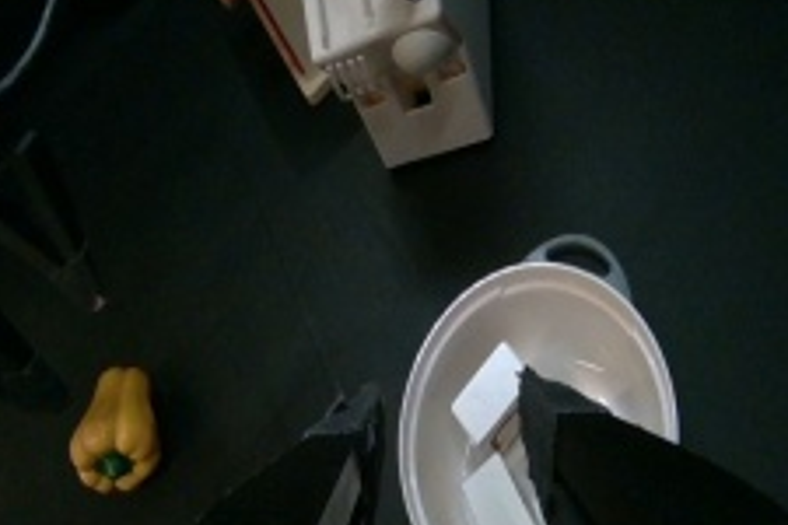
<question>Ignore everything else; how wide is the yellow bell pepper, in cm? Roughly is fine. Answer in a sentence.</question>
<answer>Edge to edge, the yellow bell pepper spans 5 cm.</answer>
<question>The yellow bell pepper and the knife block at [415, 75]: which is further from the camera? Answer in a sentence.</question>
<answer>Of the yellow bell pepper and the knife block at [415, 75], the camera is farther from the yellow bell pepper.</answer>
